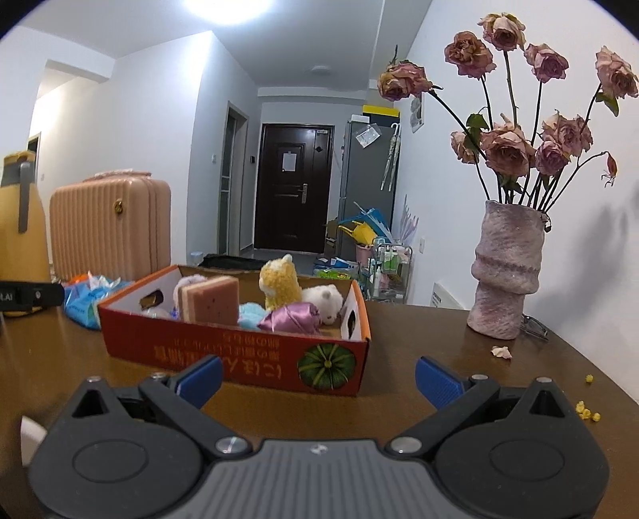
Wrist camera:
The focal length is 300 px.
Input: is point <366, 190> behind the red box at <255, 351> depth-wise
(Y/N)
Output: Y.
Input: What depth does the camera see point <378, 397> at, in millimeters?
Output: Roughly 308 millimeters.
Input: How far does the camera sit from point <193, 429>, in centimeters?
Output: Roughly 6.0 centimeters.
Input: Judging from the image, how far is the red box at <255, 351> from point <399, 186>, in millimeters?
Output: Roughly 2645 millimeters.
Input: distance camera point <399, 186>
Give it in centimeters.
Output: Roughly 259.8 centimeters.
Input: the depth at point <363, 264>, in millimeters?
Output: Roughly 2631 millimeters.
